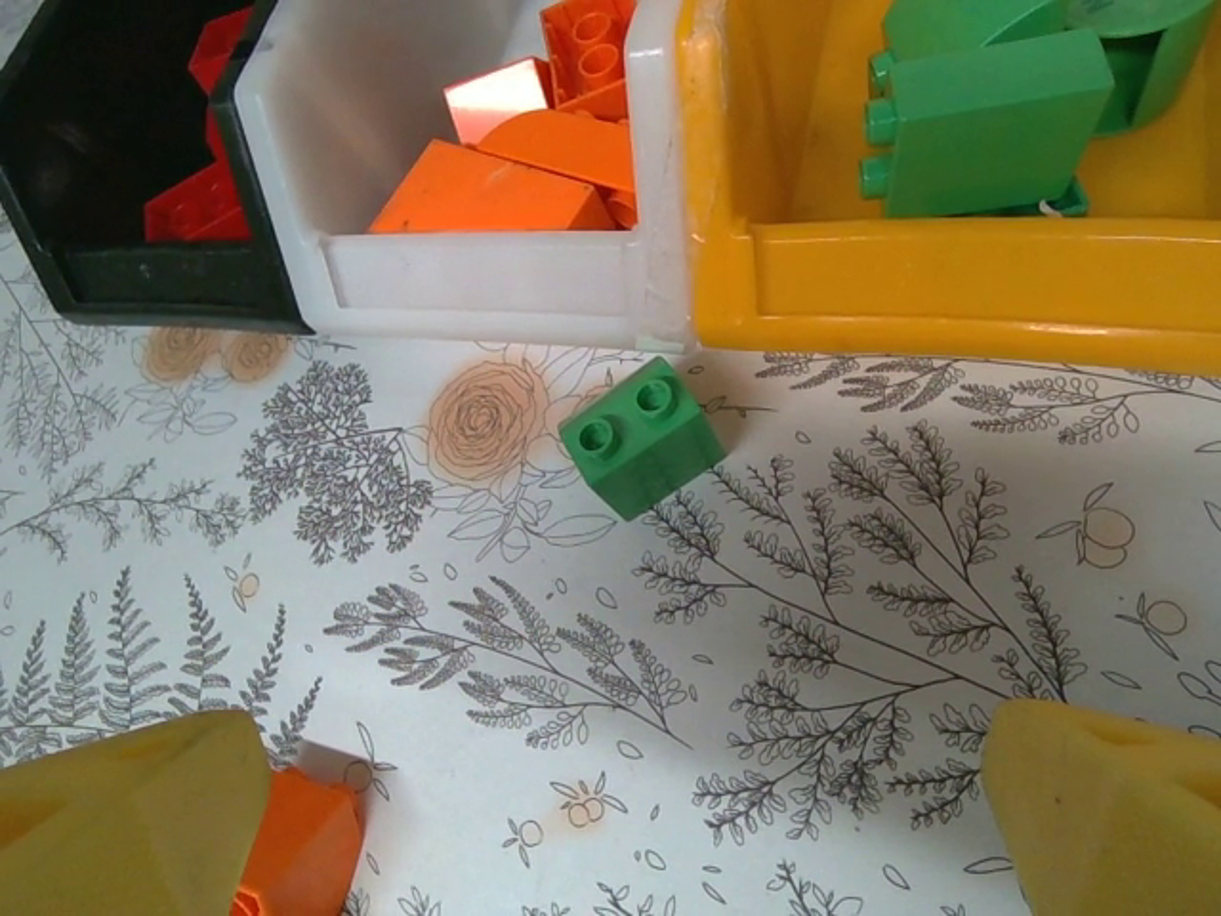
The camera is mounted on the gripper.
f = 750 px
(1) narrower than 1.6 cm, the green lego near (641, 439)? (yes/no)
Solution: no
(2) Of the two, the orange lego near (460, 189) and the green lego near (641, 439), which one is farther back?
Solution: the orange lego
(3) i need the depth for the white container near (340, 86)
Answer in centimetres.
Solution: 21.0 cm
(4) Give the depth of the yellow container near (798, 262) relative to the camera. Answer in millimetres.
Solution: 159 mm
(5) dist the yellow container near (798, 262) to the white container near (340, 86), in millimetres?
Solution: 143 mm
